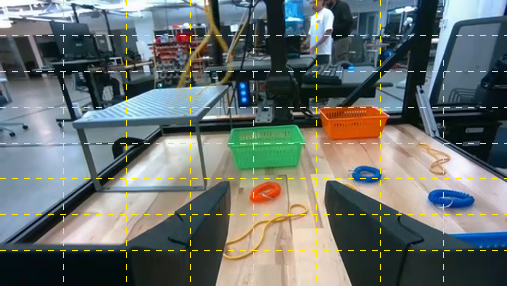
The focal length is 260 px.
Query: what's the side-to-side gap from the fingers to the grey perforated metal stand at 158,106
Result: 195 mm left
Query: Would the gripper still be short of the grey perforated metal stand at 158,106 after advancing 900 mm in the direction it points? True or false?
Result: false
